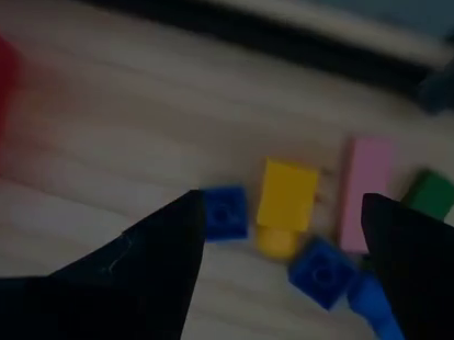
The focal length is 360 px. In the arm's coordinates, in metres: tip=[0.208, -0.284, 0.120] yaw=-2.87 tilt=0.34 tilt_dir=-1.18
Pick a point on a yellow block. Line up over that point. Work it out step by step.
Yellow block: pixel (291, 180)
Spot straight below the gripper: (279, 172)
Offset right in the image ≈ 0.007 m
Offset up in the image ≈ -0.005 m
Image right, in the arm's axes = (cos(yaw), sin(yaw)) = (cos(-2.87), sin(-2.87)) = (-0.963, -0.268)
Image up, in the arm's axes = (-sin(yaw), cos(yaw)) = (0.268, -0.963)
Move = offset right × image right + offset up × image up = 0.007 × (-0.963, -0.268) + (-0.005) × (0.268, -0.963) = (-0.008, 0.003) m
Goal = tip + move = (0.208, -0.284) + (-0.008, 0.003) = (0.200, -0.281) m
Length of the move = √((-0.008)² + 0.003²) = 0.009 m
Lined up to begin with (within 0.02 m)? 0.009 < 0.02, so yes
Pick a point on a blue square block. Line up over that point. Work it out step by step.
Blue square block: pixel (322, 272)
Spot straight below the gripper: (279, 172)
Offset right in the image ≈ 0.029 m
Offset up in the image ≈ -0.065 m
Image right, in the arm's axes = (cos(yaw), sin(yaw)) = (cos(-2.87), sin(-2.87)) = (-0.963, -0.268)
Image up, in the arm's axes = (-sin(yaw), cos(yaw)) = (0.268, -0.963)
Move = offset right × image right + offset up × image up = 0.029 × (-0.963, -0.268) + (-0.065) × (0.268, -0.963) = (-0.045, 0.055) m
Goal = tip + move = (0.208, -0.284) + (-0.045, 0.055) = (0.163, -0.229) m
Length of the move = √((-0.045)² + 0.055²) = 0.071 m
Lined up to begin with (within 0.02 m)? 0.071 ≥ 0.02, so no
